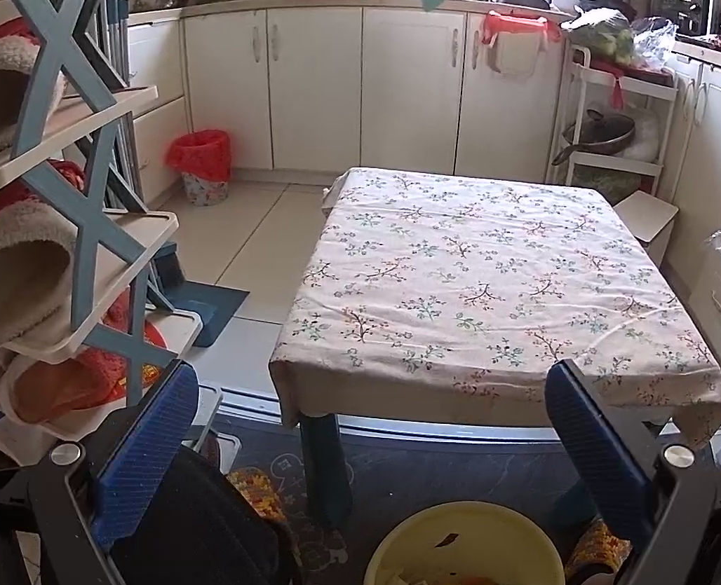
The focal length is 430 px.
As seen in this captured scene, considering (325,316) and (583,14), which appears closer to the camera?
(325,316)

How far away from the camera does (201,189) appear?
1.577 meters

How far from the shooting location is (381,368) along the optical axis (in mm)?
406

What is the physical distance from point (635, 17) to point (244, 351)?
6.552 feet

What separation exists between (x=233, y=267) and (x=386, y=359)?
985 millimetres

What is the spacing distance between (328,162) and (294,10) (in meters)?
0.628

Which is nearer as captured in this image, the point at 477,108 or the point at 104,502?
the point at 104,502

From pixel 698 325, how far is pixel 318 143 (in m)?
1.501

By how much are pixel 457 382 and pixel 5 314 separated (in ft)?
1.450

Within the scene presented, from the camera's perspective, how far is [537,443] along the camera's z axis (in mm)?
799

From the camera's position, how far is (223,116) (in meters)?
1.615

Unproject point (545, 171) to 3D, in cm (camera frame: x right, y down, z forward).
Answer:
(72.4, -46.1, 153.1)

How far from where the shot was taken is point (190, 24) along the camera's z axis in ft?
4.536

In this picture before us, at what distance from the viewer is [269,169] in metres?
1.742

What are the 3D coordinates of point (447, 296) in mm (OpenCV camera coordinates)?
(102, 5, 503)

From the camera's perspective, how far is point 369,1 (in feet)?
4.159

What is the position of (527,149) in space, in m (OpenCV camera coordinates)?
(0.640, -0.534, 1.495)

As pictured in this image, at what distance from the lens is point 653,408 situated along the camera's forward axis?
382mm

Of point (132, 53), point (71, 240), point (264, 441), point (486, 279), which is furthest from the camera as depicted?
point (132, 53)

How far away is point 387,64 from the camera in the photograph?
1405mm

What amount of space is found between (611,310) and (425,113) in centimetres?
123.7

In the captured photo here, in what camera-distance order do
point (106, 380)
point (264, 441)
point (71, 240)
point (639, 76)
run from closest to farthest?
point (71, 240) → point (106, 380) → point (264, 441) → point (639, 76)

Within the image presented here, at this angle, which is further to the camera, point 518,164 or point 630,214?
point 518,164
